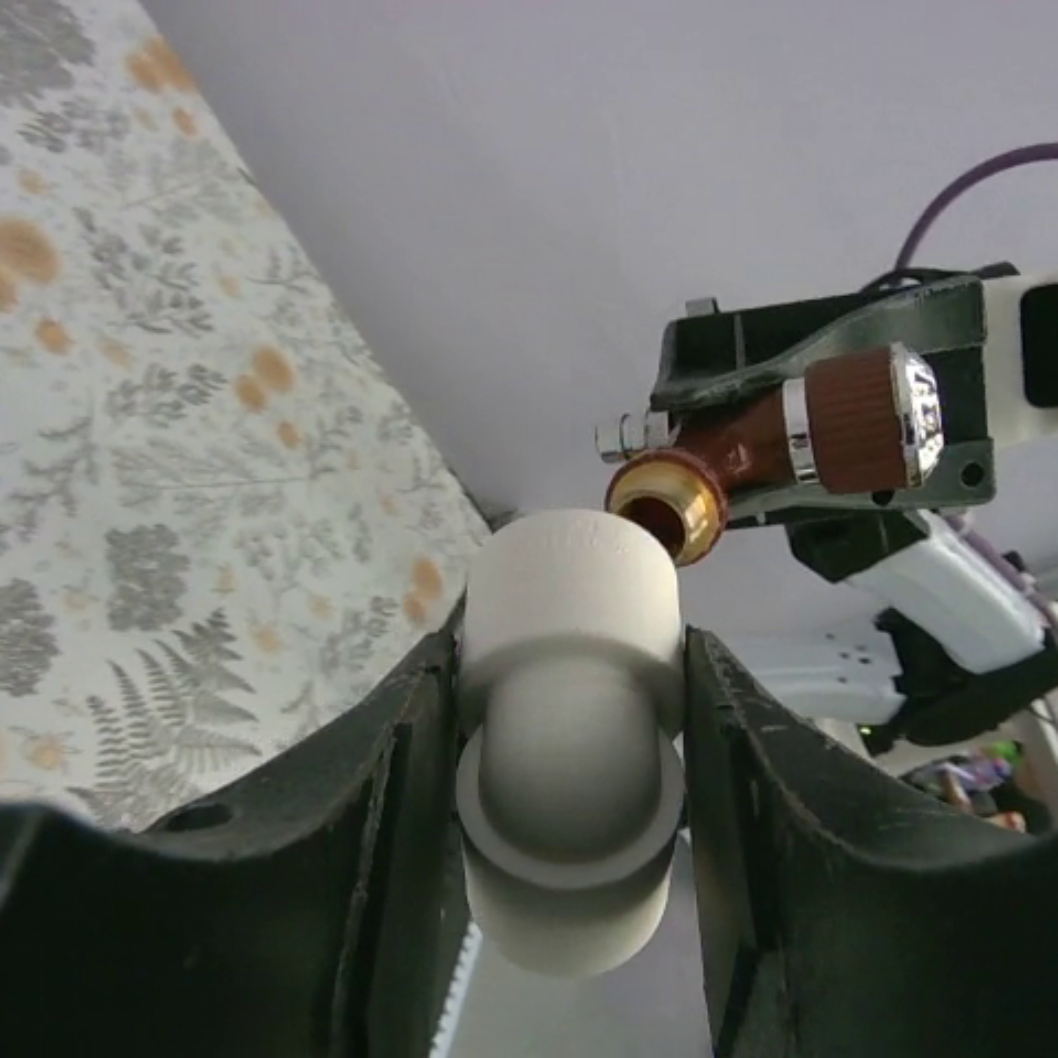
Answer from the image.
Looking at the picture, what's the actual width of the white elbow fitting @ 574,629? A rough figure will do. Say it as you would aloud.
twenty-nine millimetres
How long is the white elbow fitting @ 574,629 in actual size? A rough figure will do. Say it as you would aloud.
seventy-one millimetres
